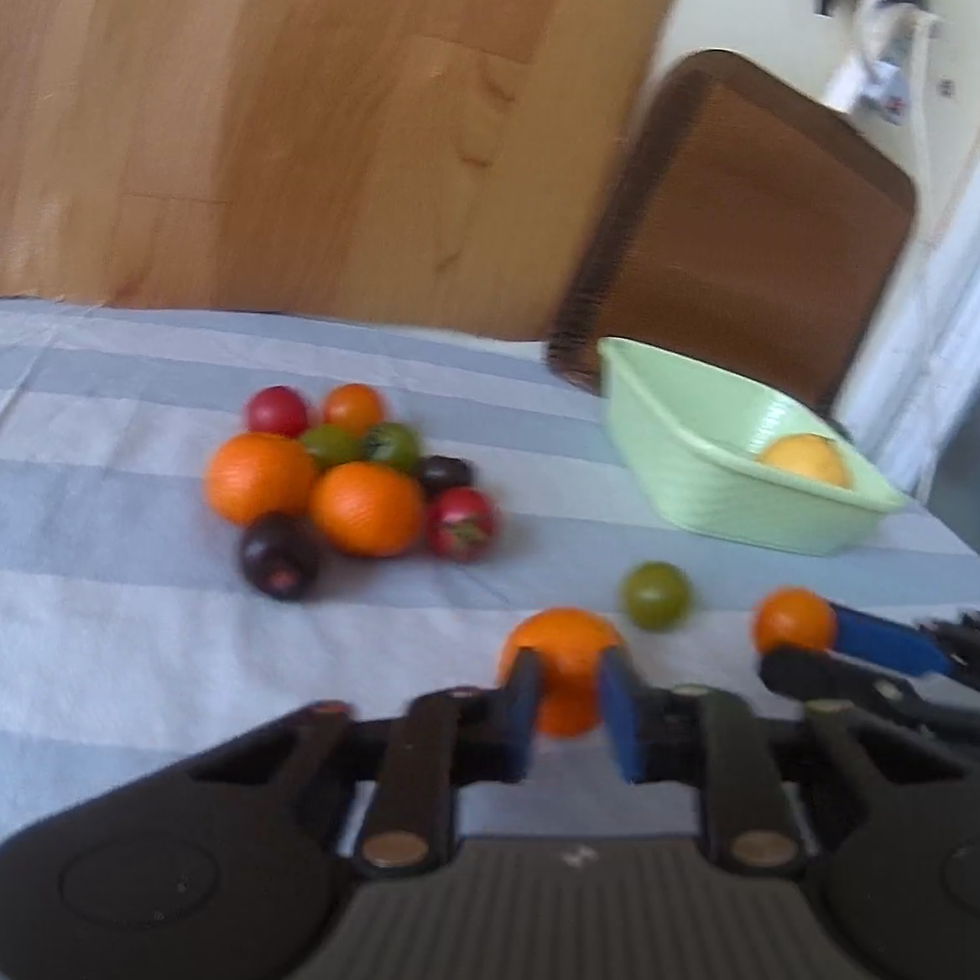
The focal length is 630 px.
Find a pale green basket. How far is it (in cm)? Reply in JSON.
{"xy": [732, 492], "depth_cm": 30.1}
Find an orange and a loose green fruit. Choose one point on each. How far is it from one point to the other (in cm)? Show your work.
Orange: pixel (564, 660), depth: about 14.7 cm
Loose green fruit: pixel (654, 593), depth: about 23.4 cm
Difference across the image: about 3.3 cm
Depth difference = 23.4 - 14.7 = 8.7 cm
Total distance = sqrt(difference across the image^2 + depth difference^2) = sqrt(3.3^2 + 8.7^2) = 9.3 cm
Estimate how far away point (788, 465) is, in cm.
33.5
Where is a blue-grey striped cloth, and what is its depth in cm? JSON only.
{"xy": [60, 460], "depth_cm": 18.5}
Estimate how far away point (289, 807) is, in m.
0.063
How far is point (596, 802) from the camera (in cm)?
16.7
